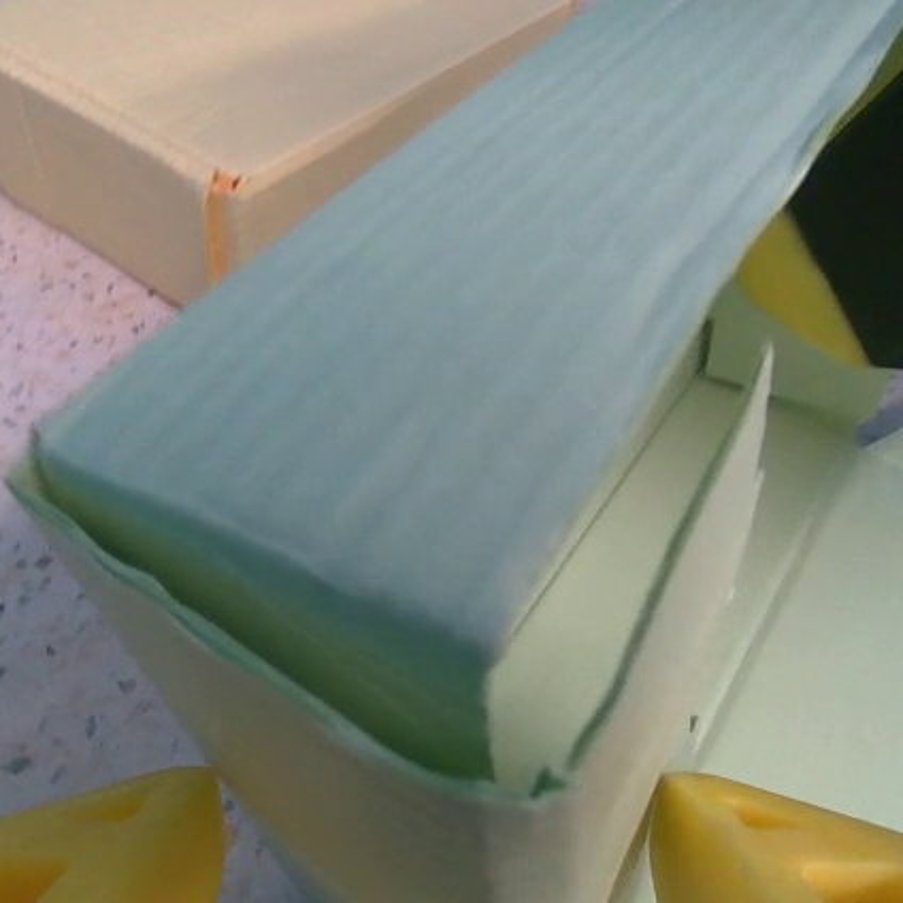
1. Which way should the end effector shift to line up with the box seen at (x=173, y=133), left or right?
The box seen at (x=173, y=133)? left.
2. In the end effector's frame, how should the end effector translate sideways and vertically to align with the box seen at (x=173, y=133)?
Move 5.9 centimeters to the left and 6.4 centimeters up.
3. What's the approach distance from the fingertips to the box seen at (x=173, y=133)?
Something like 13.1 centimeters.
